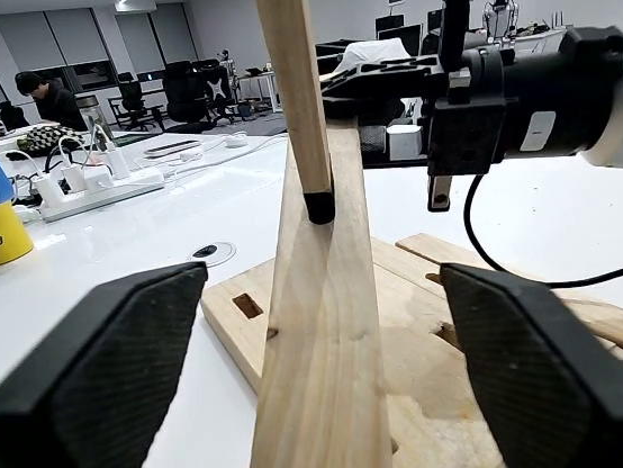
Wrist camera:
In this image, the depth of the bar seen at 322,349 is roughly 90 millimetres.
Point 79,276 sits 417 millimetres from the camera.
Looking through the camera, point 270,431 is about 78 millimetres away.
